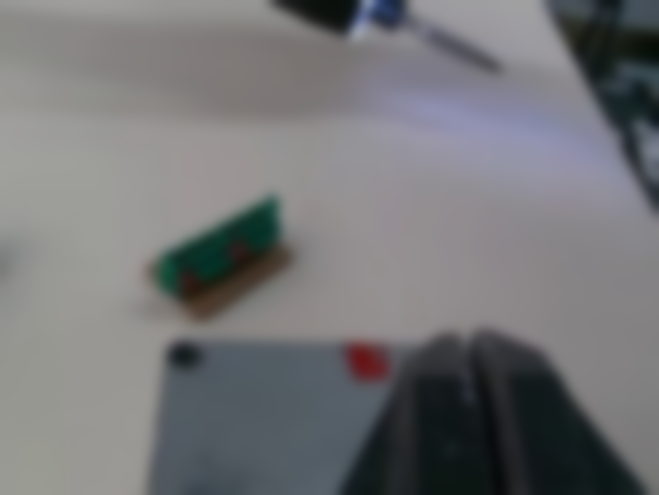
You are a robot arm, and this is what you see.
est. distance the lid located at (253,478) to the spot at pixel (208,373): 25 mm
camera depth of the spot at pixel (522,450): 63 mm
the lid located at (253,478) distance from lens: 123 mm
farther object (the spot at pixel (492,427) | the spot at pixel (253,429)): the spot at pixel (253,429)
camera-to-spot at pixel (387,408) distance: 78 mm
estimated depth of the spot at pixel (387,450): 68 mm
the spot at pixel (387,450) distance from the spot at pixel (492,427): 11 mm
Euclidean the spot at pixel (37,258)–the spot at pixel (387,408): 179 mm
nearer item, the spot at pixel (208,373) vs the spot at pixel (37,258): the spot at pixel (208,373)
